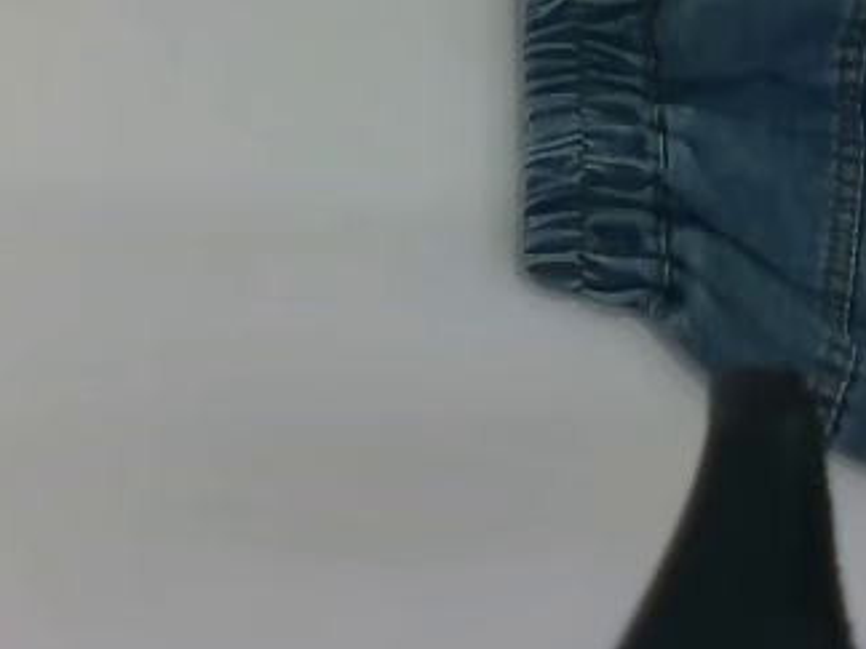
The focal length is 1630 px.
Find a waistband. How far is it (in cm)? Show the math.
Pixel: (594, 81)
Edges: (527, 6), (649, 5)
Size in the image = √((649 - 527)² + (6 - 5)²) = 122 px
Real size ≈ 4.0 cm
Distance = focal length · real size / size in the image = 1630 · 4.0 / 122 = 53.4 cm
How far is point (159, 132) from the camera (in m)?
0.503
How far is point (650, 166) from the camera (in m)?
0.503
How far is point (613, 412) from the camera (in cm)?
46.7
